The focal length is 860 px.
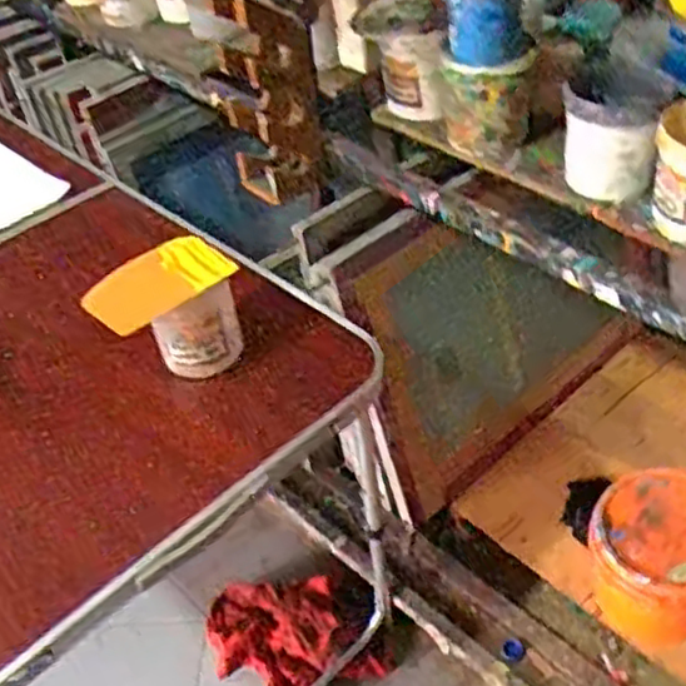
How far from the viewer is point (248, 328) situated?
3.276 ft

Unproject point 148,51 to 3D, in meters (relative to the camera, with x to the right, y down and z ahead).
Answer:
(-0.292, -0.439, 1.359)

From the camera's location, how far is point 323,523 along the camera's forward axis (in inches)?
57.31

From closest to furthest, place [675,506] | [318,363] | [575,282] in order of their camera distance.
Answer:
[575,282] → [318,363] → [675,506]

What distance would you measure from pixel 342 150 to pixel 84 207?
370 mm

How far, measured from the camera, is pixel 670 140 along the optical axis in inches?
35.89

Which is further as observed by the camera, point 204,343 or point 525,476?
point 525,476

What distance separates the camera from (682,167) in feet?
2.96

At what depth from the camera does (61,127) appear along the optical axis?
149.8cm

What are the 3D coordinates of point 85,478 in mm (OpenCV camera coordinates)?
(-351, 188, 1215)

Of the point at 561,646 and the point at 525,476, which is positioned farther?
the point at 525,476

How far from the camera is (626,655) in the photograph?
1.27m

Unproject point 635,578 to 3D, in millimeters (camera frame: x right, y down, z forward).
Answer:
(407, 329, 1165)

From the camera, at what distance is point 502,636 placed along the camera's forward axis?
51.36 inches

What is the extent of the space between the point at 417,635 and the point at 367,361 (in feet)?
1.65

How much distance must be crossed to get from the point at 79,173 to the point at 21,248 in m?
0.13

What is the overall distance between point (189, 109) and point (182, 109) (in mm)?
12

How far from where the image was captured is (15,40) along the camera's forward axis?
1674mm

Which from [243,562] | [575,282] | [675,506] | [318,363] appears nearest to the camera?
[575,282]

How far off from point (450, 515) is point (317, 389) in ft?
1.61

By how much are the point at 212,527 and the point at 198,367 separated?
207 mm

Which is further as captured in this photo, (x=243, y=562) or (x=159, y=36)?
(x=243, y=562)

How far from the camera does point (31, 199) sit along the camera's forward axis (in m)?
1.36
